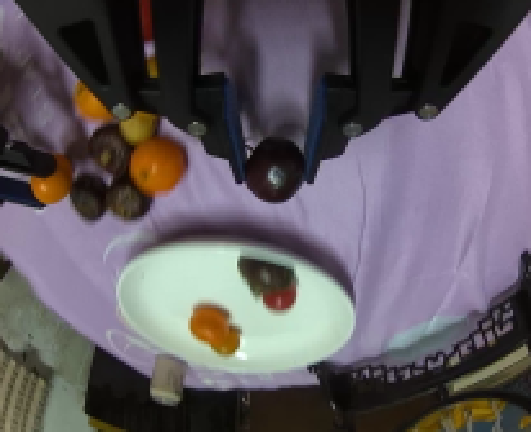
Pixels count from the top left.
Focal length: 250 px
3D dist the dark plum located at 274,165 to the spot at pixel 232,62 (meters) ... 0.075
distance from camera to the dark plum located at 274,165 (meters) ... 0.106
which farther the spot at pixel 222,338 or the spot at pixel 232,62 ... spot at pixel 222,338
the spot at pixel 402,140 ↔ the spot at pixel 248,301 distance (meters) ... 0.211
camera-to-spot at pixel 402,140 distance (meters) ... 0.146
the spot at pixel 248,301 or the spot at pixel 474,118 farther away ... spot at pixel 248,301
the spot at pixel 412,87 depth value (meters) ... 0.063
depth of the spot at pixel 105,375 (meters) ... 0.996
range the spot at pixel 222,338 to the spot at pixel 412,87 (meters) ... 0.272
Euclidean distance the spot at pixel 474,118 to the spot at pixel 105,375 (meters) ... 1.672
